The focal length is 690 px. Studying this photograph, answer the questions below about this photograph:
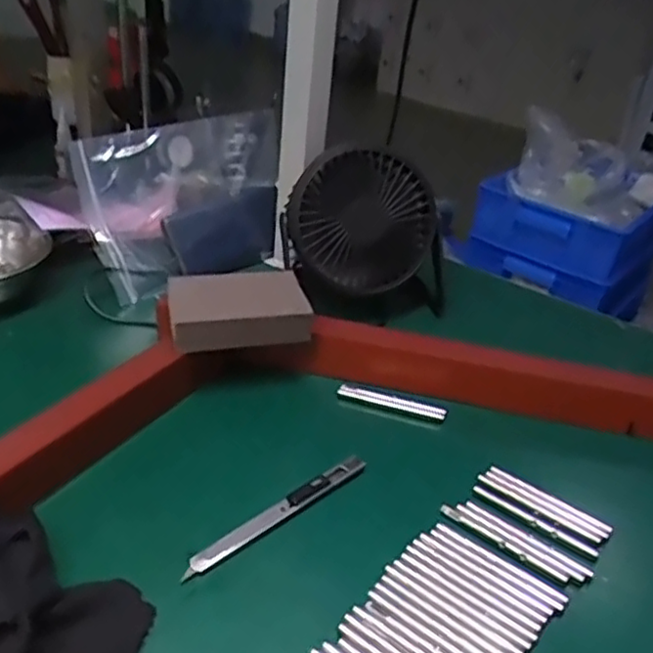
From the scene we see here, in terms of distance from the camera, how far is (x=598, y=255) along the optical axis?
1311mm

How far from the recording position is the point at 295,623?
1.106ft

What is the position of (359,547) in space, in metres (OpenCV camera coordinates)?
(0.018, 0.123, 0.383)

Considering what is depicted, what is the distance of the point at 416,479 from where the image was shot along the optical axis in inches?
17.33

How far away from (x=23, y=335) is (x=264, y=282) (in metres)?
0.206

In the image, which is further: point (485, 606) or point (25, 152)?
point (25, 152)

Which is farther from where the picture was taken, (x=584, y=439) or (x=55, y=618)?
(x=584, y=439)

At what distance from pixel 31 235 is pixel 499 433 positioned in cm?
43.2

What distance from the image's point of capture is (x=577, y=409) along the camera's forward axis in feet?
1.588

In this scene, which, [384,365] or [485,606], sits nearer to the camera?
[485,606]

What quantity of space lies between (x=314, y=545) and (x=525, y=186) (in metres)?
1.190

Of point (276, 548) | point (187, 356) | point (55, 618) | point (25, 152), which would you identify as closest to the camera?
point (55, 618)

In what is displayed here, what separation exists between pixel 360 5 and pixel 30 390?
50.6 cm

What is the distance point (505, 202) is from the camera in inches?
52.54

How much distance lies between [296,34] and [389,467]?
0.374 metres

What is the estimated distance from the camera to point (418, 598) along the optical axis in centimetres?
35.5

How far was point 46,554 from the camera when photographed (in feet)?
1.125

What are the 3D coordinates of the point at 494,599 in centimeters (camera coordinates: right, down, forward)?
(8.7, 14.3, 35.8)

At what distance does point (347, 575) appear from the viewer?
0.363m

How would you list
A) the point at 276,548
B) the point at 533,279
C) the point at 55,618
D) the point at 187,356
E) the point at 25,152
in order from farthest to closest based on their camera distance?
1. the point at 533,279
2. the point at 25,152
3. the point at 187,356
4. the point at 276,548
5. the point at 55,618

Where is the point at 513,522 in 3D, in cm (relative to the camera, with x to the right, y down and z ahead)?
(11.1, 11.6, 40.7)

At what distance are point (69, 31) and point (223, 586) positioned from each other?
0.653 m

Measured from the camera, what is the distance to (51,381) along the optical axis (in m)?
0.557
